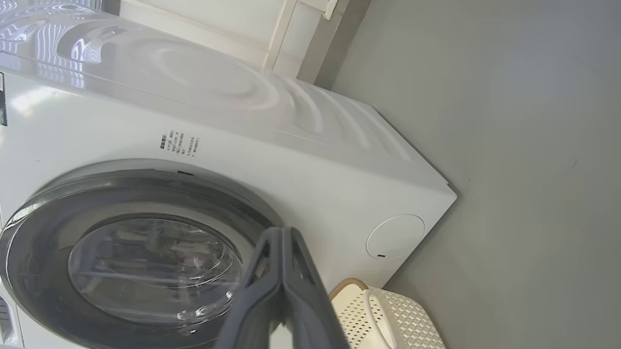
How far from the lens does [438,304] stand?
543 millimetres

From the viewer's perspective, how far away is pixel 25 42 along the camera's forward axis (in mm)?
346

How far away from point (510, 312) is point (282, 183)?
13.89 inches

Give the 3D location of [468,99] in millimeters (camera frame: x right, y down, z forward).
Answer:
(278, -133, 606)

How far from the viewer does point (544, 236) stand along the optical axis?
0.439 meters

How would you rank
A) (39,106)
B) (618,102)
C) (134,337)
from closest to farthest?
(39,106)
(618,102)
(134,337)

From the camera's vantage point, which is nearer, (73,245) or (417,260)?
(73,245)

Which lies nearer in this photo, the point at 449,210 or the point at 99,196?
the point at 99,196

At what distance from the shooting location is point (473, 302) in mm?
497

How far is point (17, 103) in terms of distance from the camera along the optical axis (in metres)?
0.307

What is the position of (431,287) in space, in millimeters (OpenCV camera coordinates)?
(204, 195, 566)

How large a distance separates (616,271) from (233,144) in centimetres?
44.6

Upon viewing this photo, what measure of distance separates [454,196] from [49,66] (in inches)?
23.05

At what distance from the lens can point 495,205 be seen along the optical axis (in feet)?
1.683

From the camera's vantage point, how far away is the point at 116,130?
0.353 m

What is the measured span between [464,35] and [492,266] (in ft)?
1.411

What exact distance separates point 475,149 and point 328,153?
27.1 cm

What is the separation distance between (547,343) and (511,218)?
0.536 feet

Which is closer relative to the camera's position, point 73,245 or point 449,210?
point 73,245

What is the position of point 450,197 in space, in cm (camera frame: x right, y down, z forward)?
(21.9, 3.7, 53.5)

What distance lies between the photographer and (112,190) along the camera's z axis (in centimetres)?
34.9

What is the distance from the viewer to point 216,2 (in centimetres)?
94.5

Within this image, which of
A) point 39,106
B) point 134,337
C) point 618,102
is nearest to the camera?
point 39,106
